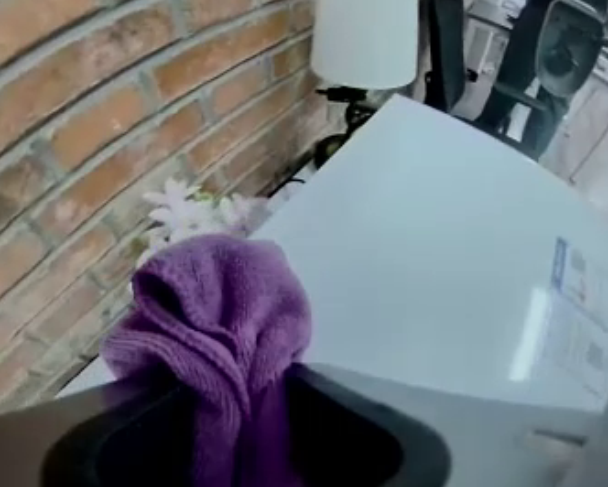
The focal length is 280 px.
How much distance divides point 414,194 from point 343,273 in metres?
0.079

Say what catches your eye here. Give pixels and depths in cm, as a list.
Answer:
- purple cloth (226, 368): 8.0 cm

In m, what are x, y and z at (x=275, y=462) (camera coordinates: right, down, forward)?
(-0.006, 0.076, 0.083)

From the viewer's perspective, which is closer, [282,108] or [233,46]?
[233,46]

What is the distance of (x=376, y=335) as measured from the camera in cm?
14.0

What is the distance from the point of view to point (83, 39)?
0.146 meters

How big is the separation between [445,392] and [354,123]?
45.4 centimetres

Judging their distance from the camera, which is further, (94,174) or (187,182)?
(187,182)

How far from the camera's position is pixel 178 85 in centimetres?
25.3

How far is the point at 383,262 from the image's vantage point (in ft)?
0.529

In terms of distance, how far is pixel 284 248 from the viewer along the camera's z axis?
0.532 feet

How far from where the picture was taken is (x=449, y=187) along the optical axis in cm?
19.4

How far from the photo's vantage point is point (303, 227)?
0.171 m

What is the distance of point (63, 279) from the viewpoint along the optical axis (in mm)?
247

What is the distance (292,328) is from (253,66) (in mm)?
363

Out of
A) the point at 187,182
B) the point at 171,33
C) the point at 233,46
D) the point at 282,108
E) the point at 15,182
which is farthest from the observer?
the point at 282,108

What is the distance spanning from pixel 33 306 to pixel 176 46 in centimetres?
34.4

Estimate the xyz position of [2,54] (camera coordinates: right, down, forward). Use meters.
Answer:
(-0.208, -0.141, 0.098)
